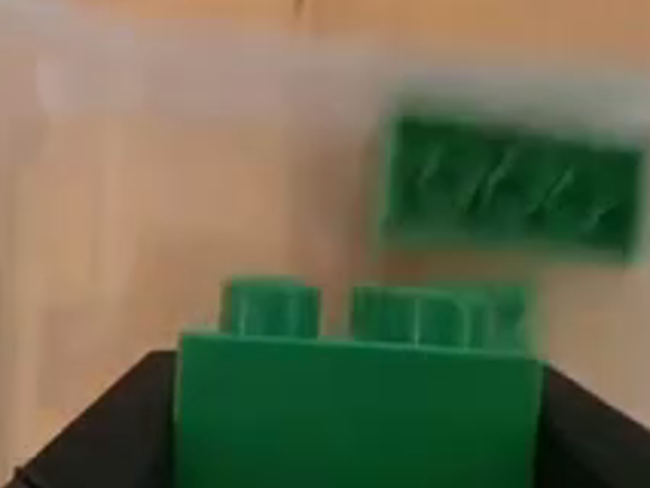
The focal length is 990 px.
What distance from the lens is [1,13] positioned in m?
0.26

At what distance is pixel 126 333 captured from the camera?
0.26 meters

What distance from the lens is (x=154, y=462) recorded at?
7.9cm

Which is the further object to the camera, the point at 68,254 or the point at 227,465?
the point at 68,254

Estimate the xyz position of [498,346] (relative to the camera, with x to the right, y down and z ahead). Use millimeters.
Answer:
(16, 9, 92)

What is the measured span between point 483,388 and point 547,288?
0.646 ft

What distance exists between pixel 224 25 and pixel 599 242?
0.11 m

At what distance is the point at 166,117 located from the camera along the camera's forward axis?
26.5 centimetres

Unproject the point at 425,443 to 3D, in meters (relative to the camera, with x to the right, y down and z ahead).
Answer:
(0.009, 0.018, 0.089)

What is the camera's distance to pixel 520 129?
0.825 feet

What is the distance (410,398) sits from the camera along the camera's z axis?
3.49 inches

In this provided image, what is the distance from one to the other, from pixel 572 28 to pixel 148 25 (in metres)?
0.12

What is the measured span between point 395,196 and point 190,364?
0.16 metres

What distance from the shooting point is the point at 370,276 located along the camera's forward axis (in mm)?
272

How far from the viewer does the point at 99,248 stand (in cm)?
26.0

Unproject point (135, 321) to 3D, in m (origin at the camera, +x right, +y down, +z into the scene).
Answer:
(-0.051, 0.021, 0.261)

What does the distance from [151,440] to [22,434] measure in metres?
0.19

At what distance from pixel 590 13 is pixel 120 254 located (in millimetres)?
149

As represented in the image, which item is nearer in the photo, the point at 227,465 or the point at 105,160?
the point at 227,465

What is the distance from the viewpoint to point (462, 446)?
89 millimetres
